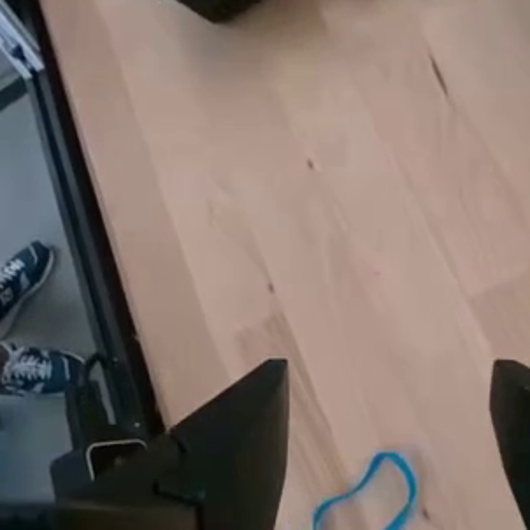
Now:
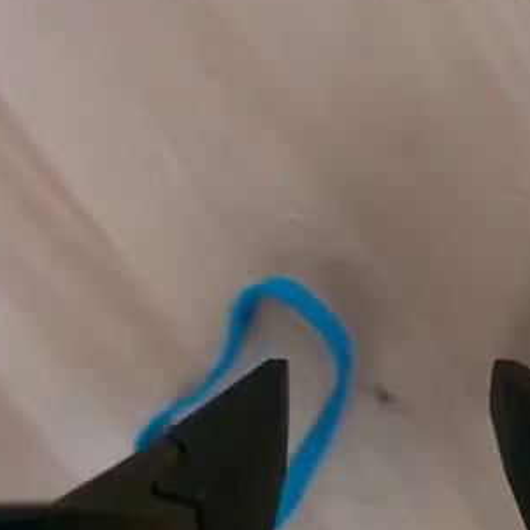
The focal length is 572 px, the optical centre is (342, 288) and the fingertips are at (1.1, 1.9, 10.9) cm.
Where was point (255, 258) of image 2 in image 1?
[383, 441]
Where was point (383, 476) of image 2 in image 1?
out of view
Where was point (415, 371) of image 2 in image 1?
[441, 504]
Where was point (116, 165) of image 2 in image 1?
[338, 393]
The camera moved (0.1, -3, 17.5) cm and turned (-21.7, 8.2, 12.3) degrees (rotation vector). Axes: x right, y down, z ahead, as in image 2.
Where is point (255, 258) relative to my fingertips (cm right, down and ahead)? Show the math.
In image 1: (383, 441)
Lens distortion: small
Without the rotation = (383, 441) rotated by (21.7, -8.2, -12.3) degrees = (308, 219)
Parallax in x = 308 − 255 = 53 px
Pixels from centre = 308 − 342 = -34 px
Depth = (focal length × move right − pixels from centre × move ahead) ÷ parallax = (572 × 0.1 − (-34) × 17.5) ÷ 53 = (57.2 − (-595)) ÷ 53 = 652.2 ÷ 53 = 12.3 cm
Right of the camera = (x − centre x) × depth ÷ focal length = (255 − 342) × 12.3 ÷ 572 = -1.9 cm
Down from the camera = (y − centre y) × depth ÷ focal length = (258 − 288) × 12.3 ÷ 572 = -0.6 cm
Offset = (right, down, depth) − fingertips = (-1.9, -0.6, 12.3) − (1.1, 1.9, 10.9) = (-3.0, -2.5, 1.4) cm
Between the fingers? no
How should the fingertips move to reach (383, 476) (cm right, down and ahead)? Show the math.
In image 1: out of view, so can't triangulate
Depth by eye ≈ 12.4 cm
Right of the camera = (x − centre x) × depth ÷ focal length = (383 − 342) × 12.4 ÷ 572 = 0.9 cm
Down from the camera = (y − centre y) × depth ÷ focal length = (476 − 288) × 12.4 ÷ 572 = 4.1 cm
Offset = (right, down, depth) − fingertips = (0.9, 4.1, 12.4) − (1.1, 1.9, 10.9) = (-0.2, 2.2, 1.5) cm
Between the fingers? no
